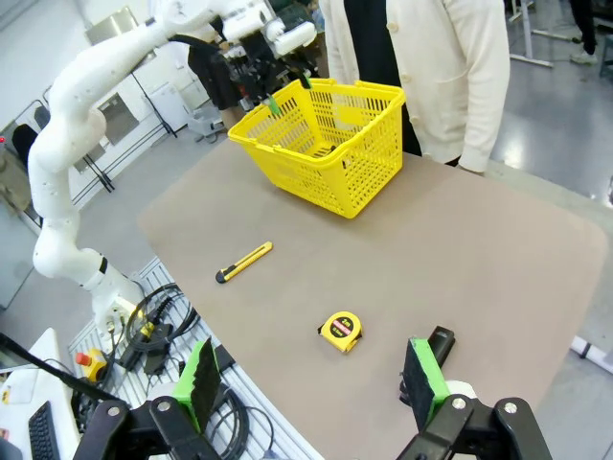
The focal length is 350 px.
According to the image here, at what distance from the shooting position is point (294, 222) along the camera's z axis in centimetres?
77.2

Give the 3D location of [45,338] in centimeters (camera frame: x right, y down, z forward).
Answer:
(-97.6, 37.9, 99.4)

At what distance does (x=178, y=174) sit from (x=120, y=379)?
8.889ft

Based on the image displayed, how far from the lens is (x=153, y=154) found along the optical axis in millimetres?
3911

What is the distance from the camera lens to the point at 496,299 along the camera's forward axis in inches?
19.18

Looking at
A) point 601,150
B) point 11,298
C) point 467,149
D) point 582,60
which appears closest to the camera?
point 467,149

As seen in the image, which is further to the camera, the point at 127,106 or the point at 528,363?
the point at 127,106

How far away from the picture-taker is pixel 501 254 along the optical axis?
53.1 cm

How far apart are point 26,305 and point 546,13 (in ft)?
23.845

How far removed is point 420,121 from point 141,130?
4.242m

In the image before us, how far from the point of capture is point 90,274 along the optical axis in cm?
85.1

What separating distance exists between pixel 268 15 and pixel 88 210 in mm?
4178

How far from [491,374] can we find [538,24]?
4.379m

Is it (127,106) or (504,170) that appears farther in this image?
(127,106)

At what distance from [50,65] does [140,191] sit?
6.665ft

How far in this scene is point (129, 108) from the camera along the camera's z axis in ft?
12.536

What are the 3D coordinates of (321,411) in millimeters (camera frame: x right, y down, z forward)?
(21, 262, 477)

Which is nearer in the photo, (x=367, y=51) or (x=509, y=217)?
(x=509, y=217)

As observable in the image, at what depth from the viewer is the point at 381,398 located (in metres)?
0.460

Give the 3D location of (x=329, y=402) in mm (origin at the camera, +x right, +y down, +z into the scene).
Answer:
(33, 249, 484)

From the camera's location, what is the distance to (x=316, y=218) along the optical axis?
2.475ft

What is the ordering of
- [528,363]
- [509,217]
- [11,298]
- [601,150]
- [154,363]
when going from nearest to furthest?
[528,363], [509,217], [154,363], [601,150], [11,298]

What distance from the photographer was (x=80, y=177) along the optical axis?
12.232 ft
